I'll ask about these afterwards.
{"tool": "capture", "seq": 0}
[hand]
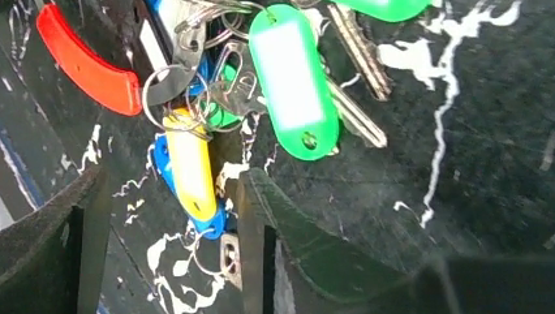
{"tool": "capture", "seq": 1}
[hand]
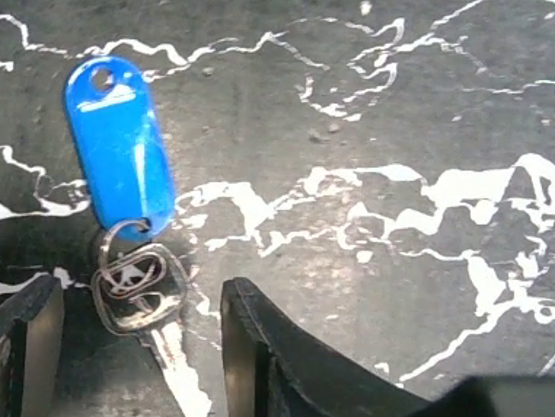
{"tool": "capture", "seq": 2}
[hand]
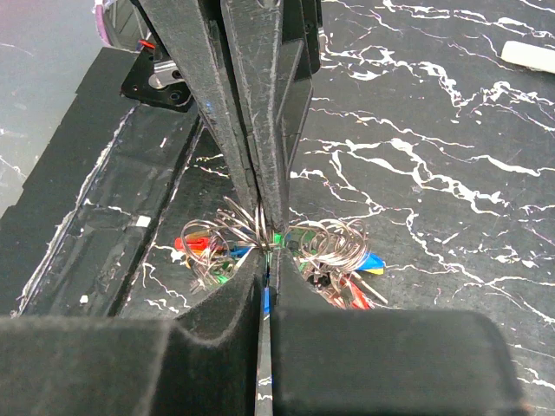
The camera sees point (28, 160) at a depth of 13.4 inches.
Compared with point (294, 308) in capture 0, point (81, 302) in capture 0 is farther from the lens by 1.4 inches.
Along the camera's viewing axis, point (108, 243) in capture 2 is 12.2 inches out.
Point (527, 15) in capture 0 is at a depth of 5.1 inches.
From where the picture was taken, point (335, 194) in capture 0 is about 7.3 inches away.
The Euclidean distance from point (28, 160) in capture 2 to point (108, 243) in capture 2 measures 4.5 inches.
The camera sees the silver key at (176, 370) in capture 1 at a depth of 6.8 inches.
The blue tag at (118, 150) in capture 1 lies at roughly 6.2 inches from the camera.
